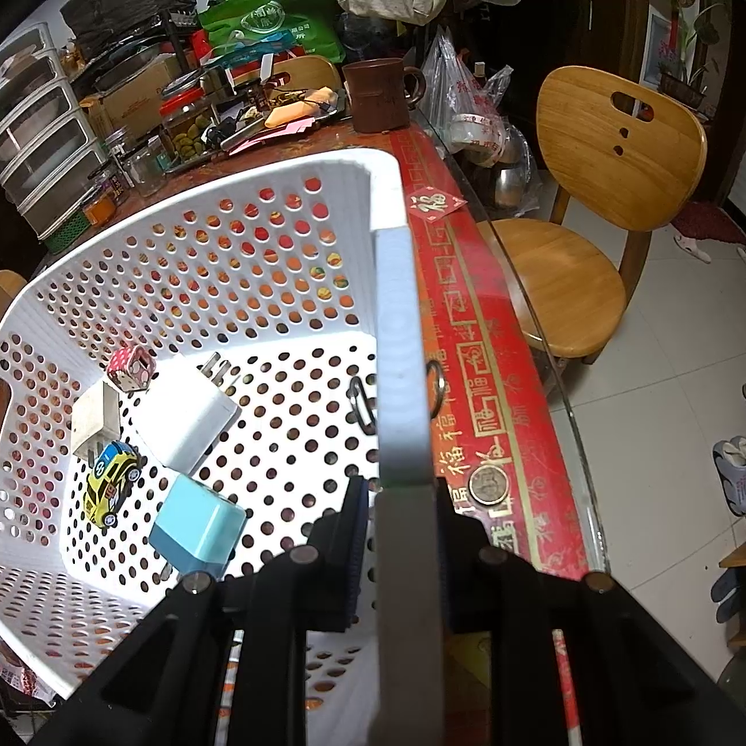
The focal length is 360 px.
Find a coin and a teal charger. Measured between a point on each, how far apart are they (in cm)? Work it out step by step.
Coin: pixel (487, 484), depth: about 18.6 cm
Teal charger: pixel (196, 529), depth: about 16.7 cm
Offset in the image plane: about 16.5 cm
Depth offset = 18.6 - 16.7 = 1.9 cm
Straight-line distance = sqrt(offset in the image plane^2 + depth offset^2) = sqrt(16.5^2 + 1.9^2) = 16.6 cm
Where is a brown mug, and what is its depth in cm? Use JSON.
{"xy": [382, 105], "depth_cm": 41.8}
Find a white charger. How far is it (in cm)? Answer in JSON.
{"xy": [184, 412], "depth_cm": 19.4}
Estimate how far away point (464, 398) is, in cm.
21.3
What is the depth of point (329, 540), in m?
0.089
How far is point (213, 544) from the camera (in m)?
0.169
